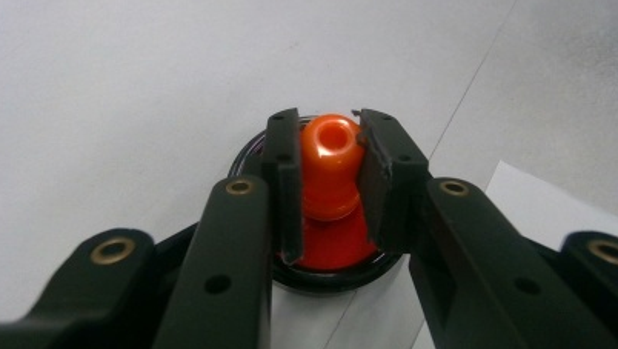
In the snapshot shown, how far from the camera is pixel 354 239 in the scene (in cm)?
10.4

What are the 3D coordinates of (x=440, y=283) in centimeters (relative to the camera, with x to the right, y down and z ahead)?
(2.7, 2.2, 6.8)

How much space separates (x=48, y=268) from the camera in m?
0.11

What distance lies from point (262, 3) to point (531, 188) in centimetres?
16.5

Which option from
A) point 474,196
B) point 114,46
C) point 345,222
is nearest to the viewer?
point 474,196

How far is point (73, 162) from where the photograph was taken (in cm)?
13.2

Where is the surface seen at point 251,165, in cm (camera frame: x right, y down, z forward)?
(-1.6, -0.3, 9.2)

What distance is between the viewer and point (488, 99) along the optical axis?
6.42 inches

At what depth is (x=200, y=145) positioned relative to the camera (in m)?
0.14

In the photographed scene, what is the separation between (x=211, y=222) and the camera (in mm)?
62

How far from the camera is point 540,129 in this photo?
0.16 meters

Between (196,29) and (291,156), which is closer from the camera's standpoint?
(291,156)

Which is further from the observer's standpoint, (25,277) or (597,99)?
(597,99)

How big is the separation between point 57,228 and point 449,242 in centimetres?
13.0

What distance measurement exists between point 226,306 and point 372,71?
14.7cm

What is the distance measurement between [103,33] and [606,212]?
0.25m

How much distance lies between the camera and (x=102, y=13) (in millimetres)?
176
